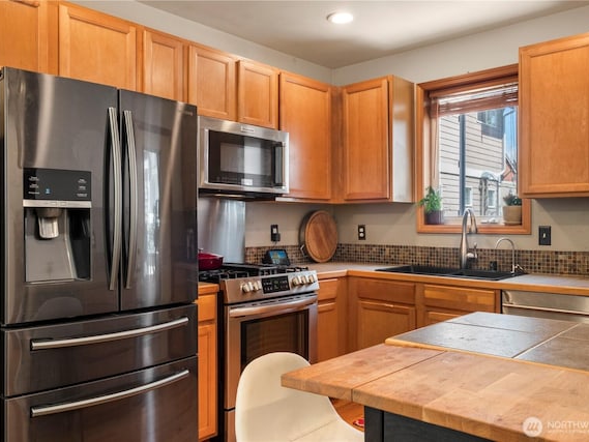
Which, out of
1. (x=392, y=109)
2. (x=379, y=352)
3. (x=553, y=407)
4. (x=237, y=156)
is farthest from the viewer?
(x=392, y=109)

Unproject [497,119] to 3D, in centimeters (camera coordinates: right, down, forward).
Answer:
(144, -72, 370)

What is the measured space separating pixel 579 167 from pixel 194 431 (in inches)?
97.3

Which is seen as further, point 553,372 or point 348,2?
point 348,2

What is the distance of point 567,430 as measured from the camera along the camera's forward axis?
84 cm

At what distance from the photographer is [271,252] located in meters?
3.78

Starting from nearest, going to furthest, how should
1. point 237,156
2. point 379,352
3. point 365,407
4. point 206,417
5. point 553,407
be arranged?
point 553,407, point 365,407, point 379,352, point 206,417, point 237,156

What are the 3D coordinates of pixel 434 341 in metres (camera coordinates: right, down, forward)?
(0.39, 0.34, 1.46)

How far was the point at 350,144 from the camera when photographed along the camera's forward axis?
3.91 metres

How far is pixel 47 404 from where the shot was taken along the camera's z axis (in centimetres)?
193

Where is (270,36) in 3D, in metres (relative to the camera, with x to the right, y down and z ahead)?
(-0.17, -1.32, 3.69)

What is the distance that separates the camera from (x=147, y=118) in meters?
2.29

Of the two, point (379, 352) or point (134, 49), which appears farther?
point (134, 49)

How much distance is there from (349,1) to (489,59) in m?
1.14

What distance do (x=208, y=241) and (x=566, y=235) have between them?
2.26m

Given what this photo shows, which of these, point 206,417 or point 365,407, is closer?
point 365,407

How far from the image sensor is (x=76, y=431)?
6.54ft

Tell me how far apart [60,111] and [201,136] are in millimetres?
965

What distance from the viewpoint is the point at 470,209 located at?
3746 mm

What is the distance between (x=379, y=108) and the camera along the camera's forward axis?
147 inches

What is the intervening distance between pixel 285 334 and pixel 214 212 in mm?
952

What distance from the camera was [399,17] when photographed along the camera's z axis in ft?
10.9

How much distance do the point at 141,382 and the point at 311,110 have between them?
89.6 inches
